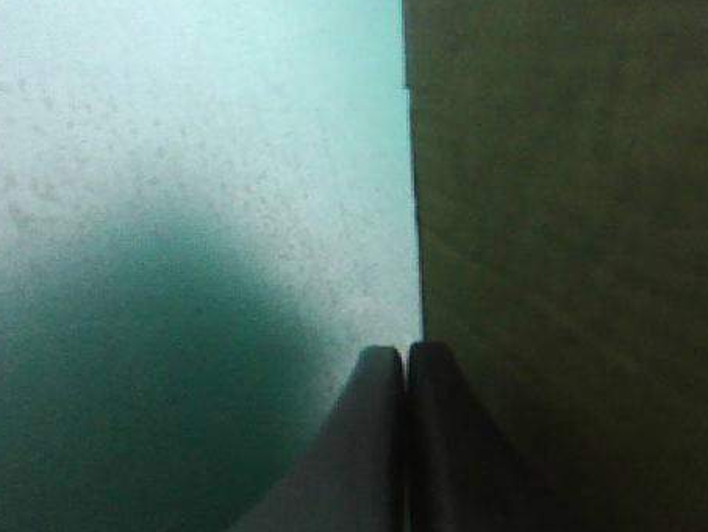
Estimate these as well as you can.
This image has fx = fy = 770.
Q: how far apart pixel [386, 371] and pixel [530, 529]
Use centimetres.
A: 3.8 centimetres
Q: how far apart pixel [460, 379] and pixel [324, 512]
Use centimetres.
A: 3.3 centimetres
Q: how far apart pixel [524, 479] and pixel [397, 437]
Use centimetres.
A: 2.1 centimetres
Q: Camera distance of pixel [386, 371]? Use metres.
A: 0.106 metres
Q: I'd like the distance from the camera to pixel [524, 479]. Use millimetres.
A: 81 millimetres
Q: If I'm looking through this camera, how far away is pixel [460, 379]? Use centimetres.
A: 10.4 centimetres
